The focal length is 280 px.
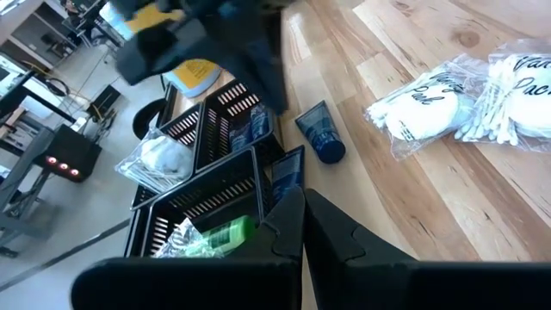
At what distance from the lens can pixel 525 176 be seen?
0.199 metres

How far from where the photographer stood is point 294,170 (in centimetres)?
30.4

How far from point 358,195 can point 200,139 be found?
0.218 metres

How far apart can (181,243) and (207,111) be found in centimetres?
22.4

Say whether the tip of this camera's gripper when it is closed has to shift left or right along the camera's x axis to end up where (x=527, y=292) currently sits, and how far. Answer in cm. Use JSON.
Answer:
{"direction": "right", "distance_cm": 2.1}

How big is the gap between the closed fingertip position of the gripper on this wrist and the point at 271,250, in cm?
5.0

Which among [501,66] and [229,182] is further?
[229,182]

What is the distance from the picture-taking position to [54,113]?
3580 mm

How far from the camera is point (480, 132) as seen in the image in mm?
225

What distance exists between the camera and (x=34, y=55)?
4308 mm

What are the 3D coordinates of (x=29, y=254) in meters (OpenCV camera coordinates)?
(-2.546, 0.995, 2.833)

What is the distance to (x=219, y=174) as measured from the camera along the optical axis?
32.0 cm

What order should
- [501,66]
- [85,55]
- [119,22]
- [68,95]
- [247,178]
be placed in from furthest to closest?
[85,55] > [68,95] > [119,22] > [247,178] > [501,66]

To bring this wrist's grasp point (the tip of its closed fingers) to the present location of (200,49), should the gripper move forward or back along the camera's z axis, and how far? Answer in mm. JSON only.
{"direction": "forward", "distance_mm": 81}

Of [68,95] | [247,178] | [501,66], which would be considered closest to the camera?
[501,66]

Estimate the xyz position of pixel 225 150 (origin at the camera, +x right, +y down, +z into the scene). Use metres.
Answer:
(-0.075, -0.010, 0.398)

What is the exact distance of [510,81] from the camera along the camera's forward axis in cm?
22.4

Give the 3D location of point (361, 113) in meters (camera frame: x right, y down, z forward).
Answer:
(0.096, -0.051, 0.319)

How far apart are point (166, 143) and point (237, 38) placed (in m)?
0.273

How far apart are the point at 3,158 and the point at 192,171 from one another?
4205mm

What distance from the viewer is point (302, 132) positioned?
346mm

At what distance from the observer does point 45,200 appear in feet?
11.406

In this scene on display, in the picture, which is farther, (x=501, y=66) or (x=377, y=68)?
(x=377, y=68)

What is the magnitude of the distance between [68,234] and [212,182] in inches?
120.36

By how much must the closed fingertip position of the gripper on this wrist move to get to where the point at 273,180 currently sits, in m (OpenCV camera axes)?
(-0.015, 0.006, 0.202)

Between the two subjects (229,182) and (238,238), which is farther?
(229,182)

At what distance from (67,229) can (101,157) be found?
0.936 m
